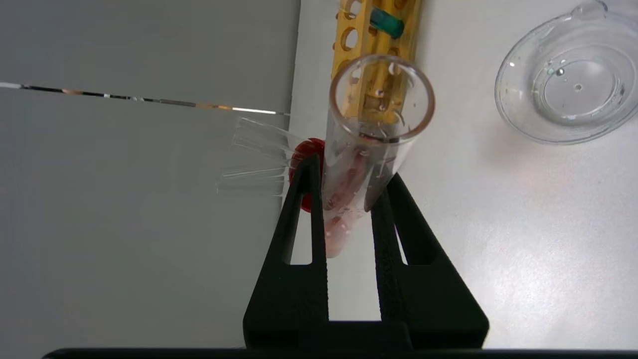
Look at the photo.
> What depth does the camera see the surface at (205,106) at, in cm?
44.0
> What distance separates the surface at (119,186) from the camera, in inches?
15.6
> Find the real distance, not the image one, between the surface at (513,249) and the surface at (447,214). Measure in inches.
2.6
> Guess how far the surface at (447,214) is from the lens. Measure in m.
0.331
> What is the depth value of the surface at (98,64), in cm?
35.5
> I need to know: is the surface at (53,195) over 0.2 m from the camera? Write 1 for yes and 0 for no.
1
